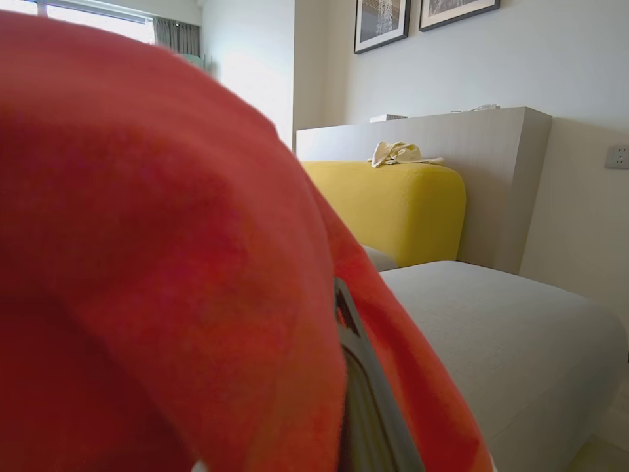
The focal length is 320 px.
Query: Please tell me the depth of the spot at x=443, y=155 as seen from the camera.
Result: approximately 125 centimeters
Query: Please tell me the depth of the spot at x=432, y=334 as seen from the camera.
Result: approximately 56 centimeters
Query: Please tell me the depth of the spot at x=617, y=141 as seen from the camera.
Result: approximately 105 centimeters
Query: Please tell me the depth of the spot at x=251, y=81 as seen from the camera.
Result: approximately 258 centimeters
